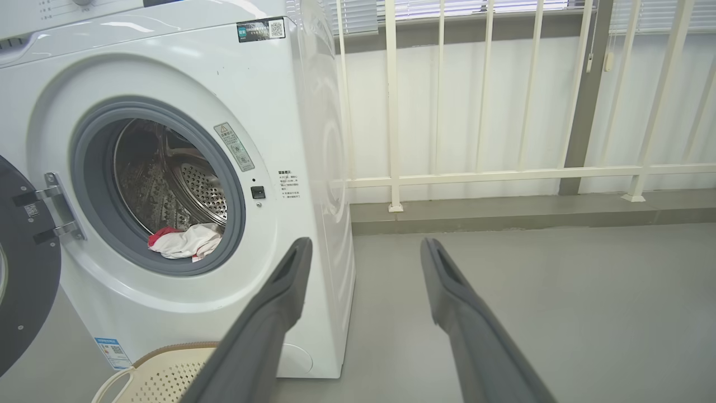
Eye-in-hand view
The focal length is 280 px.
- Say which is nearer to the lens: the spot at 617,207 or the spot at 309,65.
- the spot at 309,65
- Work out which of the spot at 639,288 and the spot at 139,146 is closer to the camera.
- the spot at 139,146
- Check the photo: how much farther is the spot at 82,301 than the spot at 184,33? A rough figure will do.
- 19 cm
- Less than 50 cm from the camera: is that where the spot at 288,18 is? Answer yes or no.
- yes
